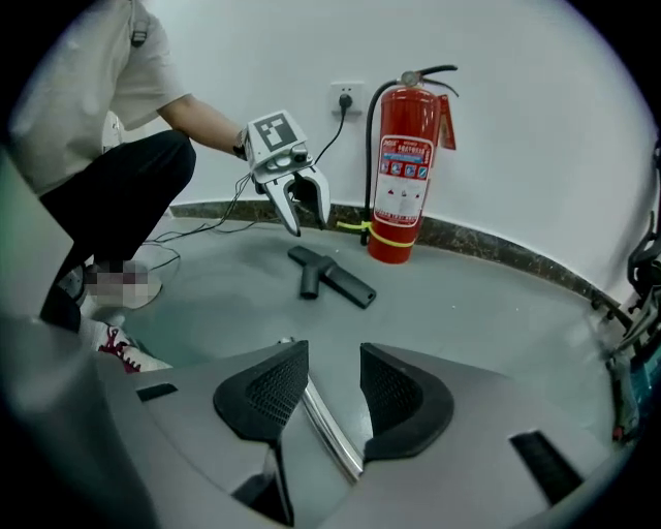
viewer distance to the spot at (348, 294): 32 cm
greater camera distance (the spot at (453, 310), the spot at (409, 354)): the spot at (453, 310)
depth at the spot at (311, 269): 34 cm
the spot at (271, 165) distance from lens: 22 cm
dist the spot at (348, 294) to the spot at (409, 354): 24 cm
